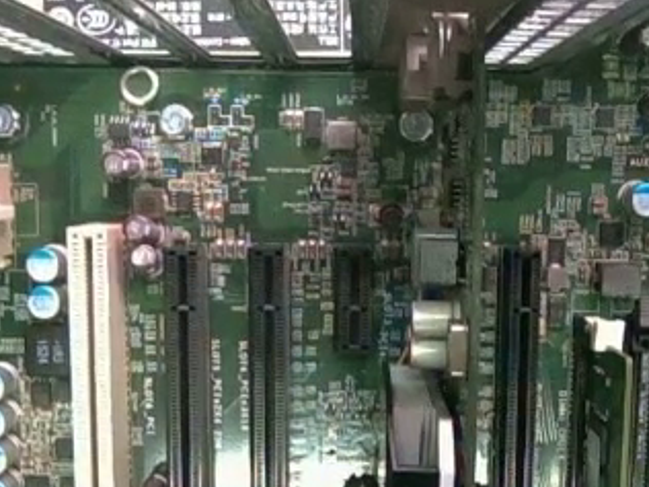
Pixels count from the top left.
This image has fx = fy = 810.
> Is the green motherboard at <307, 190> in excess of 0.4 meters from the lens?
Nope
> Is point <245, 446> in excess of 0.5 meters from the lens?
Nope
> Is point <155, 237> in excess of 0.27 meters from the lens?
Nope
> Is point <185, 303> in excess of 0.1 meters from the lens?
Yep
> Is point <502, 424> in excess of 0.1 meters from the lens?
Yep
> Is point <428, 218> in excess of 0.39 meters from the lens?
Nope
